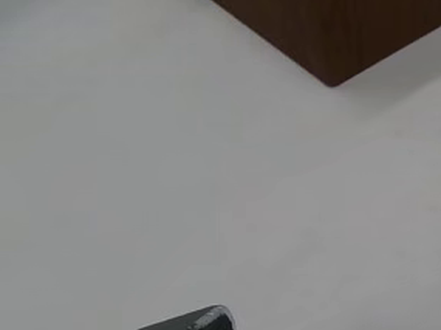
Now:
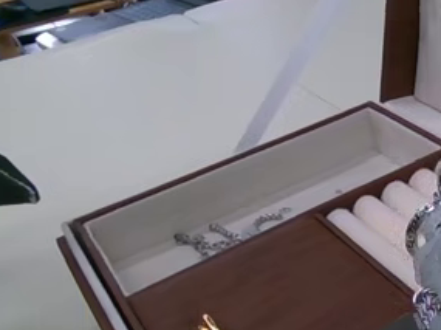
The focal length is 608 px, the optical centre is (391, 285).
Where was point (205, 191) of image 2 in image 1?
out of view
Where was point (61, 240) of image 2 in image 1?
out of view
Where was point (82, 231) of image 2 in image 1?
out of view
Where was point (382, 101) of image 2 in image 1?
out of view
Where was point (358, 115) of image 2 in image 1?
out of view
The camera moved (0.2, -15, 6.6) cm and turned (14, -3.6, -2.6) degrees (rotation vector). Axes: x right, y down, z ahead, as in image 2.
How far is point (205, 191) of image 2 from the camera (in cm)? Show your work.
Same point in image 1: out of view, so can't triangulate
Depth by eye ≈ 27.2 cm
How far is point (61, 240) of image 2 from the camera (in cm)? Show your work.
Same point in image 1: out of view, so can't triangulate
Depth by eye ≈ 25.0 cm
